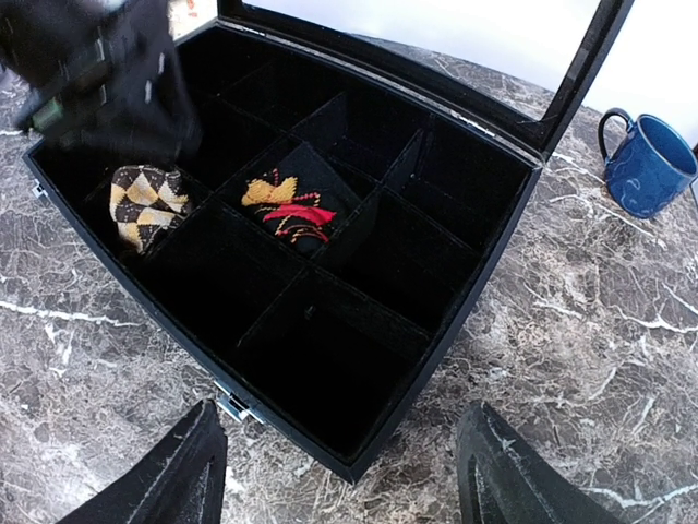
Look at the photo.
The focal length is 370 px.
The axial distance from the jaws to the marble at x=578, y=341 is 141 millimeters.
Measured against the claw, the marble at x=578, y=341 lies right.
Compared with the fingertips, the black divided case at x=321, y=344 sits off to the side by 13 millimeters left.
Depth-wise, along the approach, the black divided case at x=321, y=344 lies in front of the fingers by 135 millimeters.
